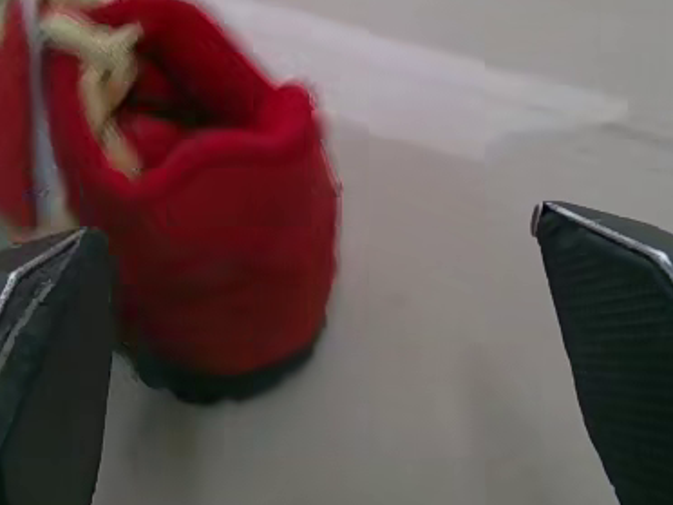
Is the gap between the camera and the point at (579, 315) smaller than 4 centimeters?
no
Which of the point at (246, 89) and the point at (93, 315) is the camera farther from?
the point at (246, 89)
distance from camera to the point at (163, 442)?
14.2 centimeters
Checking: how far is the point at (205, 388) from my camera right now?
15.1 centimeters
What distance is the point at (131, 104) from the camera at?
13.9 centimeters
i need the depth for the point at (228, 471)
14.0 centimeters
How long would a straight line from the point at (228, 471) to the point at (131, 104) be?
7.5 centimeters
